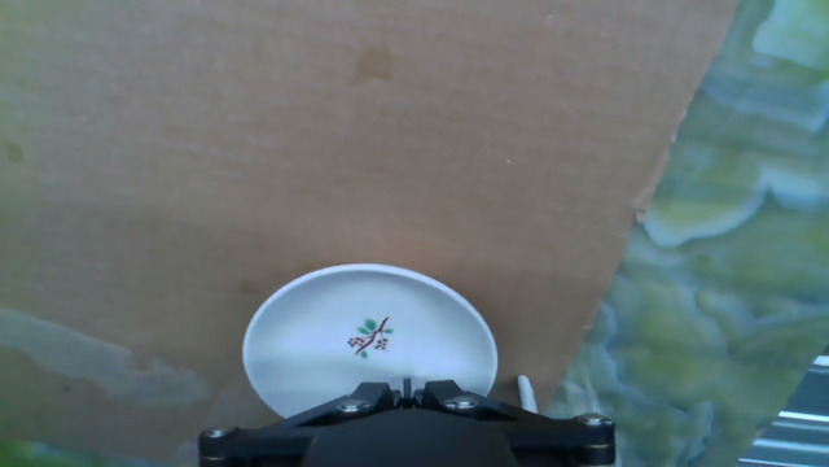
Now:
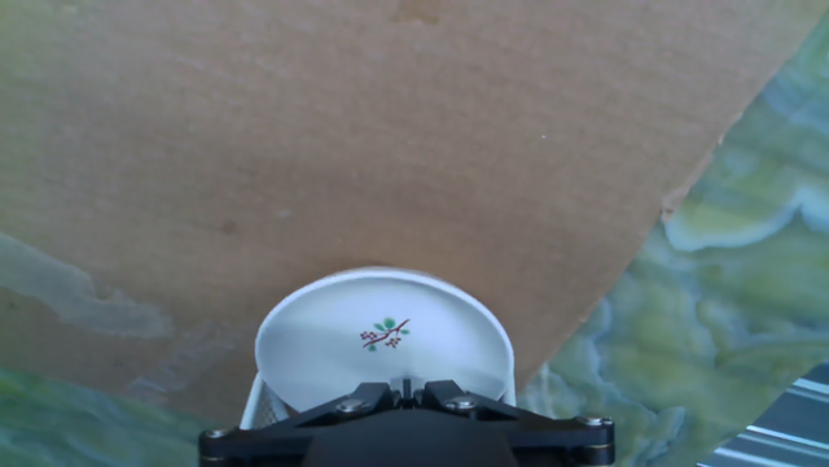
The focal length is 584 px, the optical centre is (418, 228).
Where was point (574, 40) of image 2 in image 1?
[514, 73]
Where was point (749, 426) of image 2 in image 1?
[781, 412]
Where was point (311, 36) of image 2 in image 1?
[285, 108]
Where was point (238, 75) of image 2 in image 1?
[229, 151]
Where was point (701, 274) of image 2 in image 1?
[691, 266]
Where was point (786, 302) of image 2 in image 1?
[783, 282]
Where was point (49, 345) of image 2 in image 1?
[102, 421]
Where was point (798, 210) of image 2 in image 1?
[768, 191]
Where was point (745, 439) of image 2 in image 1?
[781, 426]
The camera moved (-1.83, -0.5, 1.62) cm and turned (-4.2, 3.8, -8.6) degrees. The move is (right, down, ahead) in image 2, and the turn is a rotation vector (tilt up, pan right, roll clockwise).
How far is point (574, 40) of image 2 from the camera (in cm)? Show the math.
In image 1: (514, 73)
Lens distortion: small
With the camera's turn undone = (514, 73) rotated by (4.2, -3.8, 8.6) degrees = (502, 42)
Disparity in x = 502 − 574 = -72 px
Pixels from centre = 502 − 418 = 84 px
Depth = (focal length × move right − pixels from centre × move ahead) ÷ disparity = (584 × (-1.83) − 84 × 1.62) ÷ (-72) = (-1068.72 − 136.08) ÷ (-72) = -1204.8 ÷ (-72) = 16.7 cm
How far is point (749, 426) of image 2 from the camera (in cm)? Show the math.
In image 1: (781, 412)
Lens distortion: small
With the camera's turn undone = (781, 412) rotated by (4.2, -3.8, 8.6) degrees = (696, 406)
Disparity in x = 696 − 749 = -53 px
Pixels from centre = 696 − 418 = 278 px
Depth = (focal length × move right − pixels from centre × move ahead) ÷ disparity = (584 × (-1.83) − 278 × 1.62) ÷ (-53) = (-1068.72 − 450.36) ÷ (-53) = -1519.08 ÷ (-53) = 28.7 cm
